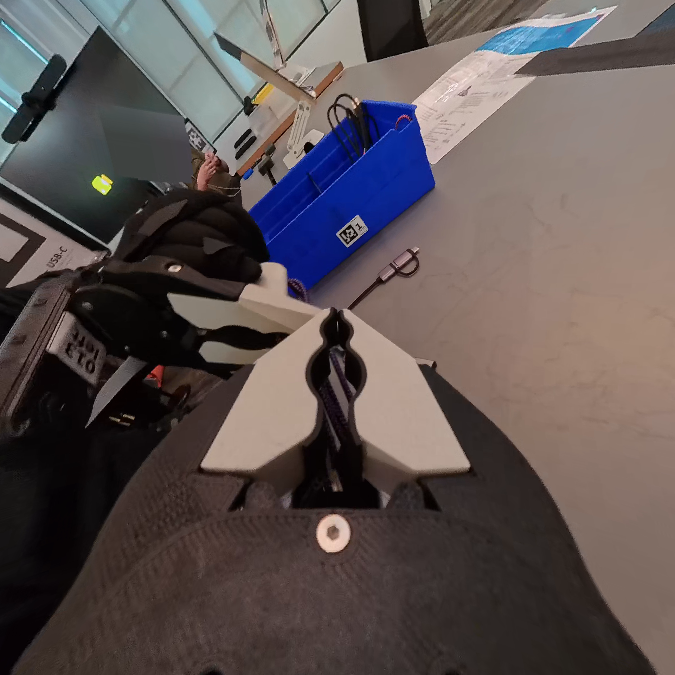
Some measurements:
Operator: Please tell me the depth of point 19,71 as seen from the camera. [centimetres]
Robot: 314.8 cm
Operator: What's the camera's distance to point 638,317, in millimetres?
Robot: 187 mm
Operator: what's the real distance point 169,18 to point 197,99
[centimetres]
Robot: 72.4 cm
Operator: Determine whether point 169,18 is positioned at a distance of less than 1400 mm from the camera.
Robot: no
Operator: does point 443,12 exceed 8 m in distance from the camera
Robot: no
